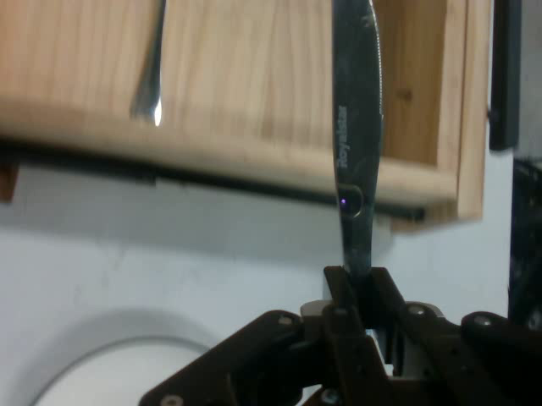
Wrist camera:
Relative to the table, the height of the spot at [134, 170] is three centimetres.
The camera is thirty-nine centimetres above the table.
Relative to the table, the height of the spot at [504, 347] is twenty-eight centimetres.
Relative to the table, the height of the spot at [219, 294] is zero centimetres.
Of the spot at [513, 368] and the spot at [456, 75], the spot at [456, 75] is lower.
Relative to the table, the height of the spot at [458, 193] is nine centimetres.
